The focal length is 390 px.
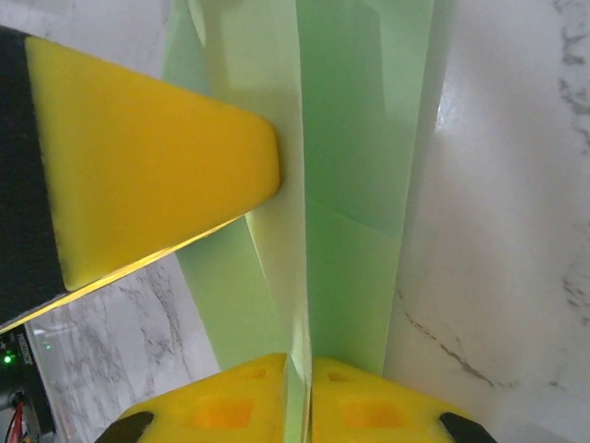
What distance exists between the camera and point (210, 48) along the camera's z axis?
11.7cm

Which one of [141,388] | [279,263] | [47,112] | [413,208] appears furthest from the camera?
[141,388]

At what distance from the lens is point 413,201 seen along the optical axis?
74 millimetres

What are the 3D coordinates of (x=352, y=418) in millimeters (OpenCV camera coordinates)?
(11, 37, 71)

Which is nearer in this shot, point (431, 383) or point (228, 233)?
point (431, 383)

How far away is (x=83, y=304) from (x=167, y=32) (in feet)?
0.592

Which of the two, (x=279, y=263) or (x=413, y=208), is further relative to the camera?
(x=279, y=263)

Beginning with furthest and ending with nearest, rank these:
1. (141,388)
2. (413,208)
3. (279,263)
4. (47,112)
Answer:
(141,388)
(279,263)
(413,208)
(47,112)

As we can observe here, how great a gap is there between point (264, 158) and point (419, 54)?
0.034 meters

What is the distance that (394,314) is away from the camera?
0.261ft

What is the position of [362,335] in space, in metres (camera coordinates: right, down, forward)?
(0.015, 0.025, 0.084)

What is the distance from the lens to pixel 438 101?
0.227 feet

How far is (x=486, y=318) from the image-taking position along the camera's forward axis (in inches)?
2.60

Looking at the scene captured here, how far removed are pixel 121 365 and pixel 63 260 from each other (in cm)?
17.3

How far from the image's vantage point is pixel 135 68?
0.159 m

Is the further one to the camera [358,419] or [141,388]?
[141,388]

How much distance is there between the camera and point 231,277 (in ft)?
0.395

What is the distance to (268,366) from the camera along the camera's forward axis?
81 millimetres

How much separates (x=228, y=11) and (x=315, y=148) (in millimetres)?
54

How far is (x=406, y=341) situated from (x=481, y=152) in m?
0.039

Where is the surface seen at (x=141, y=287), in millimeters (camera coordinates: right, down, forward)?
(-69, 30, 173)

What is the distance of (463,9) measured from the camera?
0.213ft

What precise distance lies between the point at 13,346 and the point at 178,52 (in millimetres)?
419
